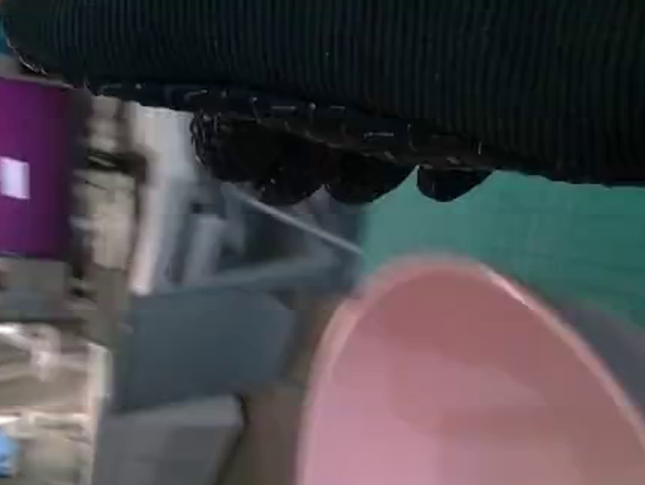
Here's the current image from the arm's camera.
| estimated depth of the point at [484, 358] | 8 inches |
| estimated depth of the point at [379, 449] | 9 inches |
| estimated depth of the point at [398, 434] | 9 inches |
